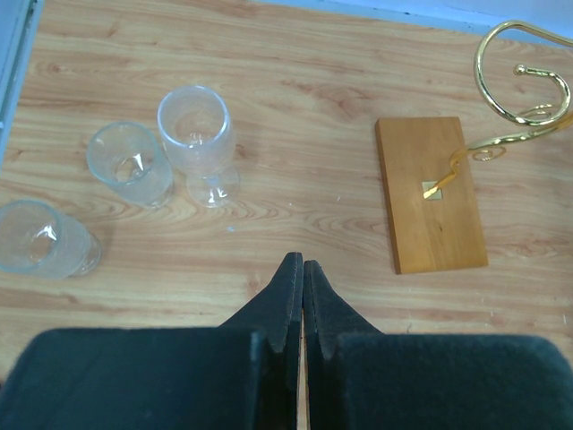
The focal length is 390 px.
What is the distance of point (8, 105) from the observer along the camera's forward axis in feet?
1.700

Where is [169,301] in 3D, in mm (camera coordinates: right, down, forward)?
(-138, 102, 463)

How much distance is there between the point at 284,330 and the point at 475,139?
22.13 inches

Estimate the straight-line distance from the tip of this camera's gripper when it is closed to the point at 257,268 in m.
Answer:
0.337

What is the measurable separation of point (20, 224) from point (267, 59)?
368 millimetres

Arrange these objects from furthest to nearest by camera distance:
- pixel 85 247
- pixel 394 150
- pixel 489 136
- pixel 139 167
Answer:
pixel 489 136
pixel 394 150
pixel 139 167
pixel 85 247

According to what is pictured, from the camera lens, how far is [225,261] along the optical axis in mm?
479

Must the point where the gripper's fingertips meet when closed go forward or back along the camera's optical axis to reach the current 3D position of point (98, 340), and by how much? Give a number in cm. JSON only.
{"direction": "back", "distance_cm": 11.5}

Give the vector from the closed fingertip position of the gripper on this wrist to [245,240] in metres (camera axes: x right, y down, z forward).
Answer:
(-0.057, 0.012, 0.339)

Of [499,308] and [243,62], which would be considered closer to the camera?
[499,308]

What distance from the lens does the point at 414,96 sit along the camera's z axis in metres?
0.559

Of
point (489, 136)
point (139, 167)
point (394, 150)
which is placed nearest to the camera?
point (139, 167)

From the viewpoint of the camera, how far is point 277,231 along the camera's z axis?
19.45 inches

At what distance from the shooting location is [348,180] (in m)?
0.519

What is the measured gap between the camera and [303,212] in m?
0.503

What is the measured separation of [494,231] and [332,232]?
0.748 feet

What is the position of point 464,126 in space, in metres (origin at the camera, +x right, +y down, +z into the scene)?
(0.260, -0.129, 0.554)

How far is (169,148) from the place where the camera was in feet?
1.101

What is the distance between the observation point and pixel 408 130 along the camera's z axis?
522 mm

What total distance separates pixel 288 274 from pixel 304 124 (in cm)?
43.5

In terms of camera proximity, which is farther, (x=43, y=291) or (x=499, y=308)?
(x=499, y=308)

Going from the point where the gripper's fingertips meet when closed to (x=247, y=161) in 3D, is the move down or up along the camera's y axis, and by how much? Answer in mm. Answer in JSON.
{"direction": "up", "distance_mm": 90}

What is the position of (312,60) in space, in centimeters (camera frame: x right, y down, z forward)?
(3.9, -22.3, 55.9)

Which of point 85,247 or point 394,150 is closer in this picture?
point 85,247

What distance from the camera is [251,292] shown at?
473mm

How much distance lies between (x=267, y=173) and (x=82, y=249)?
232mm

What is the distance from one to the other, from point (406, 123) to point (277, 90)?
0.604ft
